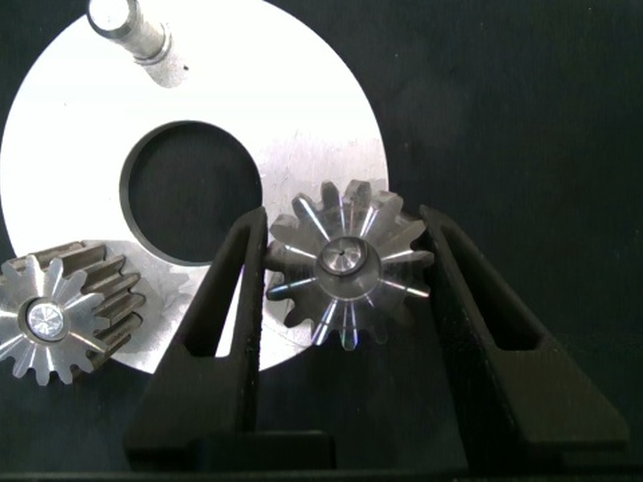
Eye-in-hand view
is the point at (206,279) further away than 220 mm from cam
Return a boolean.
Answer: False
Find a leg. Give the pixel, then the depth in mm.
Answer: Leg not visible
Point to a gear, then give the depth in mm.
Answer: (347,263), 103 mm
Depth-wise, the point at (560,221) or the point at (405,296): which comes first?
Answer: point at (405,296)
